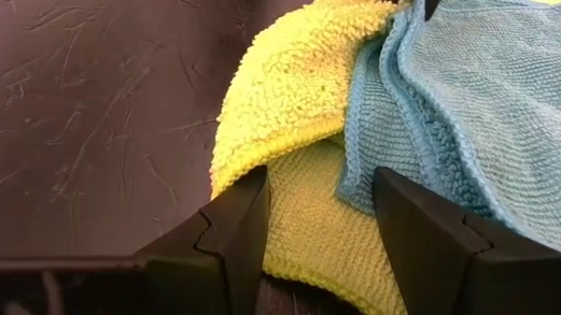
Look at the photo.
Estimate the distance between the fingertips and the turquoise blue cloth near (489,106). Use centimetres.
7 centimetres
